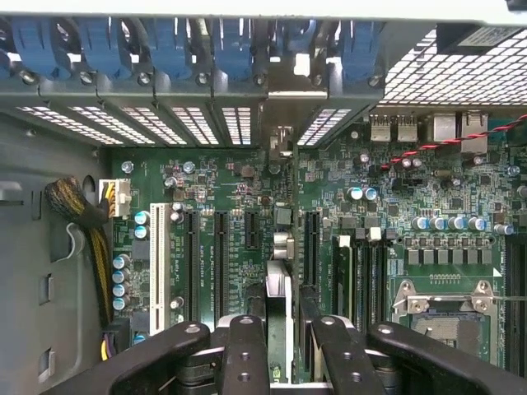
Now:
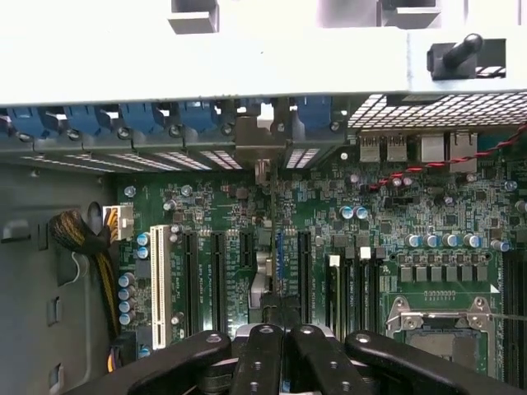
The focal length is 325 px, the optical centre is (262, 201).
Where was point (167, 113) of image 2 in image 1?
[194, 59]
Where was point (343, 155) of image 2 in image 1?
[354, 134]
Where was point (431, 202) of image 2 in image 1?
[437, 184]
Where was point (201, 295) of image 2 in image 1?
[202, 279]
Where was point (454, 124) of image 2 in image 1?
[468, 103]
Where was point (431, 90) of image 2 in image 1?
[507, 23]
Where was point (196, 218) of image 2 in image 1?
[198, 197]
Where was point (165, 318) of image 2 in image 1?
[164, 302]
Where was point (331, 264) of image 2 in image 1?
[341, 245]
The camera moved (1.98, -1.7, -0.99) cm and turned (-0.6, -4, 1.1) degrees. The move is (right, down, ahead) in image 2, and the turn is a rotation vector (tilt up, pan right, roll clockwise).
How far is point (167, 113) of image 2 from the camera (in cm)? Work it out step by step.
Same point in image 1: (194, 59)
Lens distortion: small
Without the rotation = (194, 59) rotated by (0.6, 4, -1.1) degrees = (214, 58)
Disparity in y = 58 - 113 = -55 px
Pixels from centre = 58 - 201 = -143 px
Depth = (focal length * move down - pixels from centre * move ahead) / disparity = (325 * (-1.7) - (-143) * (-0.99)) / (-55) = (-552.5 - 141.57) / (-55) = -694.07 / (-55) = 12.6 cm
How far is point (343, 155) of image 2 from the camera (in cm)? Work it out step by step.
Same point in image 1: (354, 134)
Lens distortion: small
Without the rotation = (354, 134) rotated by (0.6, 4, -1.1) degrees = (378, 127)
Disparity in x = 378 - 343 = 35 px
Pixels from centre = 378 - 262 = 116 px
Depth = (focal length * move right - pixels from centre * move ahead) / disparity = (325 * 1.98 - 116 * (-0.99)) / 35 = (643.5 - (-114.84)) / 35 = 758.34 / 35 = 21.7 cm
